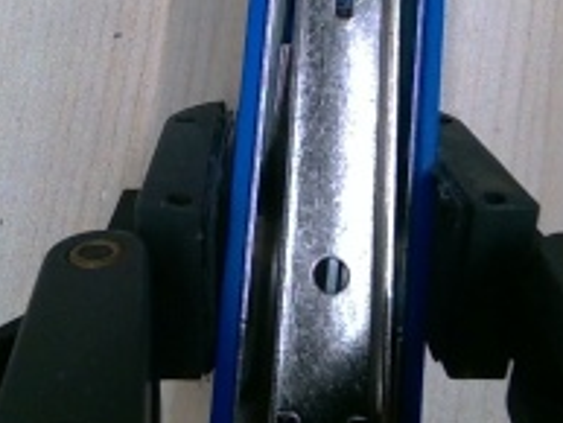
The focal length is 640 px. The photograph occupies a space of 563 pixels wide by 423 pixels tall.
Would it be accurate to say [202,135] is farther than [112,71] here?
No

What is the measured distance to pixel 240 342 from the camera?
0.07m

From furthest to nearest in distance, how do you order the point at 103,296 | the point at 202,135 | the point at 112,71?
the point at 112,71, the point at 202,135, the point at 103,296

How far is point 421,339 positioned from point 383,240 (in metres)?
0.01

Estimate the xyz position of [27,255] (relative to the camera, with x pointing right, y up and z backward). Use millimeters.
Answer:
(-43, -7, -108)

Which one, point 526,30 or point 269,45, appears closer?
point 269,45

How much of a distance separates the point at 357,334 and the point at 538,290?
20mm

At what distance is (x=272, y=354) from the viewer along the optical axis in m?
0.07

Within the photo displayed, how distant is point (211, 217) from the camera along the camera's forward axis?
74 millimetres

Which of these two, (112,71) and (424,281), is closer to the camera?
(424,281)

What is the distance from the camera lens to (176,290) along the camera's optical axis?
0.07 meters

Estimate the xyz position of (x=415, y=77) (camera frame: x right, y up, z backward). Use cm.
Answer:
(1.6, 1.6, -7.5)

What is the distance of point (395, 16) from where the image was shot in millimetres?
75

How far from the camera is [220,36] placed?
0.361 feet

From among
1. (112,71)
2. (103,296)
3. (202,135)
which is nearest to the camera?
(103,296)

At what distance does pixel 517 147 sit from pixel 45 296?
0.292ft

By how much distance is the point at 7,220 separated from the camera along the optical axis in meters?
0.11

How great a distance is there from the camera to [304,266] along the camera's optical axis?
7.3 cm

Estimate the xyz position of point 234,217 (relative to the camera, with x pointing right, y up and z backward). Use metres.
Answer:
(-0.005, -0.001, -0.074)

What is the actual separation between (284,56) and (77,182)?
0.05 m

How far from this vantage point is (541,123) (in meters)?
0.12

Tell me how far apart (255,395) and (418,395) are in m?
0.02

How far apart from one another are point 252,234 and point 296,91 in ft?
0.06
